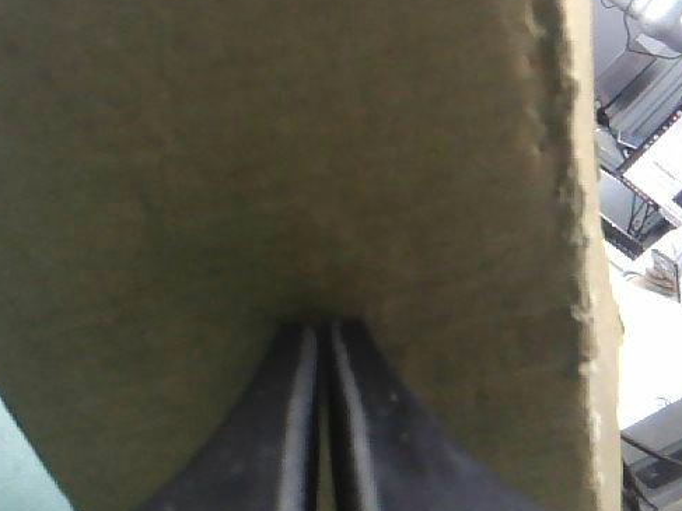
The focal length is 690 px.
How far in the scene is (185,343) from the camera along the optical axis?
11.9 centimetres

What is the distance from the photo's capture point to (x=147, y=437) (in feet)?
0.43

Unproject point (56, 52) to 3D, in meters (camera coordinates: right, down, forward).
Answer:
(-0.040, -0.028, 0.093)

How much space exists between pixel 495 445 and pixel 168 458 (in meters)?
0.06

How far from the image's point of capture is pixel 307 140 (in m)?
0.10

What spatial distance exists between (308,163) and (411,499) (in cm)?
5.1

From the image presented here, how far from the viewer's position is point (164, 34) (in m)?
0.09

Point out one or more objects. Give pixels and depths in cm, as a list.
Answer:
- brown board (223,98): 9.7 cm

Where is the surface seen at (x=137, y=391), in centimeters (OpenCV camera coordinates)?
(-3.6, 2.4, 12.4)

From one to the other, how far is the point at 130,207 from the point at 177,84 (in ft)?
0.07

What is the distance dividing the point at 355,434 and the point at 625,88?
3210 mm

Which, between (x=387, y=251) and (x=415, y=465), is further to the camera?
(x=387, y=251)

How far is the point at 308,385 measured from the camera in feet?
0.32

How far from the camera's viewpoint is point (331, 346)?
4.28 inches

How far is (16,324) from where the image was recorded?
0.12 metres

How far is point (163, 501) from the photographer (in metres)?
0.07

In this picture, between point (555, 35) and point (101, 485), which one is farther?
point (101, 485)
